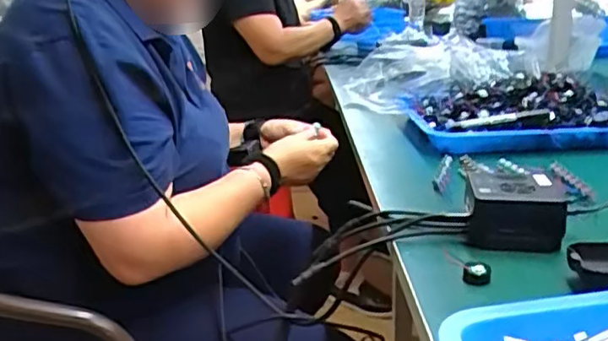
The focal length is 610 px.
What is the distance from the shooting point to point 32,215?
0.770m

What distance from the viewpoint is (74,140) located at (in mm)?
689

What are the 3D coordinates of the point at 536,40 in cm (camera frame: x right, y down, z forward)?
(53.3, -29.9, 140.1)

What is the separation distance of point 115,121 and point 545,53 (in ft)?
3.071

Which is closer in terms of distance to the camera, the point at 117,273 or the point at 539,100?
the point at 117,273

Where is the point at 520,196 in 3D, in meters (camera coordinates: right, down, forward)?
(0.186, 0.022, 0.526)

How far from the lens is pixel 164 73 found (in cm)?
79.2

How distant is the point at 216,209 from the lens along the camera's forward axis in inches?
30.87

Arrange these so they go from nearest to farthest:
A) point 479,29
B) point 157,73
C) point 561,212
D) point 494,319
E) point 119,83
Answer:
point 494,319, point 561,212, point 119,83, point 157,73, point 479,29

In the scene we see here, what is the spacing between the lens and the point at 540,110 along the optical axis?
0.818 meters

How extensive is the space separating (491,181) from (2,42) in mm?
562

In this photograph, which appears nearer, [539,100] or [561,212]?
[561,212]

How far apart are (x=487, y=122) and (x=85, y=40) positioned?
0.511 meters

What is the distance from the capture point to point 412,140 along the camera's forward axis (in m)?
1.060

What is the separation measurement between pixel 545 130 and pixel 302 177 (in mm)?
340

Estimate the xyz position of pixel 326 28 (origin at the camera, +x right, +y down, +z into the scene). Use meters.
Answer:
(0.064, -0.407, 1.747)

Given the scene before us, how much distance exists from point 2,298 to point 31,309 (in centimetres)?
3.2

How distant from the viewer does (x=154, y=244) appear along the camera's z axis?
27.89 inches

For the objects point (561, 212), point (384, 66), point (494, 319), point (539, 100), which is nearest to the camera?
point (494, 319)

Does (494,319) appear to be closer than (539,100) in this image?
Yes

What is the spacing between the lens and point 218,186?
0.808 m

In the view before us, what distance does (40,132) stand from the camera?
27.67 inches

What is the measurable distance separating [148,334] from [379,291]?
111.1cm
